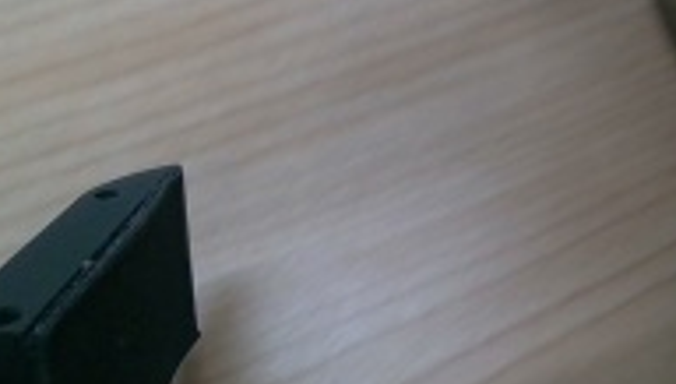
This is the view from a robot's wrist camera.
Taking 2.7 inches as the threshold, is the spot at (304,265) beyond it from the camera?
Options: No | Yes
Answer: Yes
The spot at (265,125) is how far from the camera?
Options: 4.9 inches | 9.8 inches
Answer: 4.9 inches
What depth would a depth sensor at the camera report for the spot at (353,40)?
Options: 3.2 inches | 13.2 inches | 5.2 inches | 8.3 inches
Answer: 5.2 inches
